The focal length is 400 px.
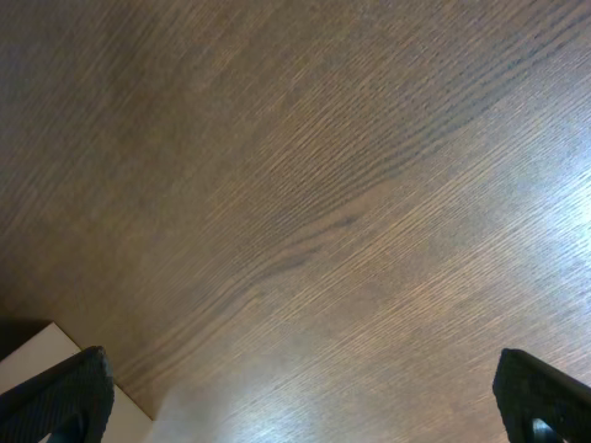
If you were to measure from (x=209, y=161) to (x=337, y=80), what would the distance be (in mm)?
104

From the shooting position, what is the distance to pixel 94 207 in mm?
314

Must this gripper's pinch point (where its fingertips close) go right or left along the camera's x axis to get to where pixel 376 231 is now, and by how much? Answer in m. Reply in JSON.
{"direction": "right", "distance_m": 0.054}

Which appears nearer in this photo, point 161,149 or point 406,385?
point 161,149

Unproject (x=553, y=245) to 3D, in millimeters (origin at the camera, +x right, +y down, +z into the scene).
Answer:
(174, 16, 262)

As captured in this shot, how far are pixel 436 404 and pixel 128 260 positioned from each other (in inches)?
10.88

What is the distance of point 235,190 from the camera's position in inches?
11.35

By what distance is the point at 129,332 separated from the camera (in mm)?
352

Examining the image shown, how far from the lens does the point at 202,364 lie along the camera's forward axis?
0.35 metres

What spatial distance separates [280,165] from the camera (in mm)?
276

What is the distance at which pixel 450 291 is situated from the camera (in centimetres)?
28.6

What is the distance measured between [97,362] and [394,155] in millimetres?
216

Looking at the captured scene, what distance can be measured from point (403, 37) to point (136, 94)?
0.18m

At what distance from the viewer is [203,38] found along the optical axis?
0.26 meters

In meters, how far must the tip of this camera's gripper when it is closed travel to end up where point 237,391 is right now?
0.29

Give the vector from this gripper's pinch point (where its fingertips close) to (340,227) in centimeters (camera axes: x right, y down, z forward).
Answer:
(3.0, -3.1, 18.9)

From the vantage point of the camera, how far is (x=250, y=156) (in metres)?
0.28

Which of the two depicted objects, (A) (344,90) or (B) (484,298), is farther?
(B) (484,298)

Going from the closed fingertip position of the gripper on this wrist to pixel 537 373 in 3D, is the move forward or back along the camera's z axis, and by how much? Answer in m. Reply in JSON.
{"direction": "back", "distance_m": 0.017}

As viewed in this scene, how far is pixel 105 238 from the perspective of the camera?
1.055ft

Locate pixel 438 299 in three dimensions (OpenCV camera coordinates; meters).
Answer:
(0.105, 0.057, 0.290)

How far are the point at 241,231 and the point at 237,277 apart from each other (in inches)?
1.54

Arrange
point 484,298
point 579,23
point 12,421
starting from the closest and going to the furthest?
1. point 12,421
2. point 579,23
3. point 484,298

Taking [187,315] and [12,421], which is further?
[187,315]

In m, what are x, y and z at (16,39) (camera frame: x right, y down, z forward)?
(-0.192, -0.125, 0.278)

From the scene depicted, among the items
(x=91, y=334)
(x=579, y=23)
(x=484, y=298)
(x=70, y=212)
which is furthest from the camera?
(x=91, y=334)

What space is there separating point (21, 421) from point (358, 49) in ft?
0.78
